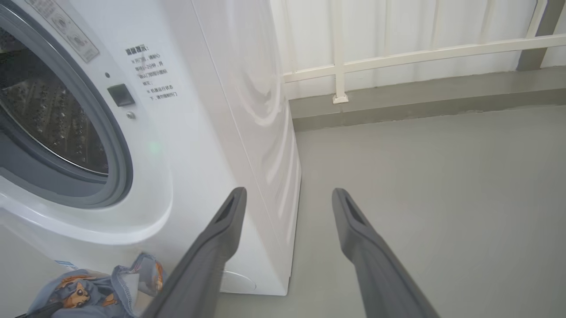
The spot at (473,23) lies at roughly 76.8cm from the camera.
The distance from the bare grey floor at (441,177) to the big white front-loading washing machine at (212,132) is 66.7cm.
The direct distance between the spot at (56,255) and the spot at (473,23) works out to 146.1cm.
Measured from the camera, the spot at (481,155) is 64.1cm away.
